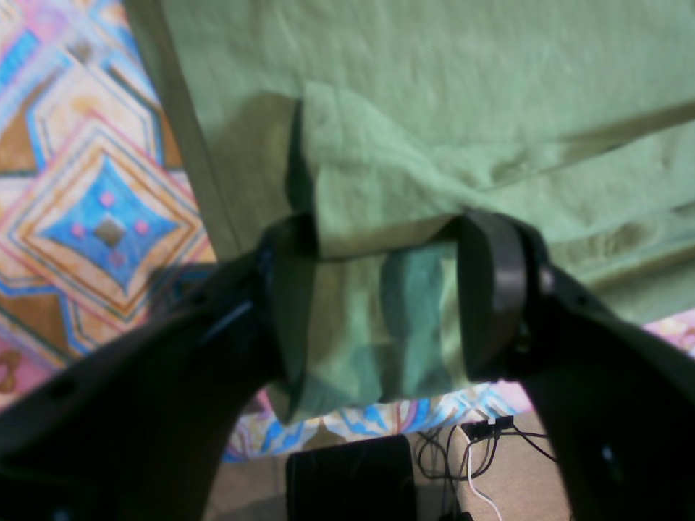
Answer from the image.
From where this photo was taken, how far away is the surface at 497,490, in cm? ~97.9 centimeters.
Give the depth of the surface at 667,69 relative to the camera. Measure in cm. ~14.1 centimeters.
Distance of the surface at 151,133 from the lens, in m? ~0.135 meters.
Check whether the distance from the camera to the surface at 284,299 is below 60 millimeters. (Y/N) N.
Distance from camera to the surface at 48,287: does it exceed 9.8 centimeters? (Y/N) Y.
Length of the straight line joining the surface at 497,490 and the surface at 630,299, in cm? ~105.5 centimeters.
